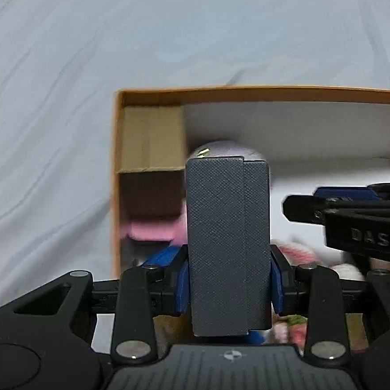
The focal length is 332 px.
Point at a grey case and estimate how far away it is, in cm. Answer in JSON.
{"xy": [228, 242], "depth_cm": 12.1}
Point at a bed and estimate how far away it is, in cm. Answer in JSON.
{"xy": [97, 33], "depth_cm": 37.0}
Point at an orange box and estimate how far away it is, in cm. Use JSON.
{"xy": [275, 94], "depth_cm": 23.4}
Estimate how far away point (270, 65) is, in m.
0.383
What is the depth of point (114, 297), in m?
0.092
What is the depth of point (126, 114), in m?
0.210
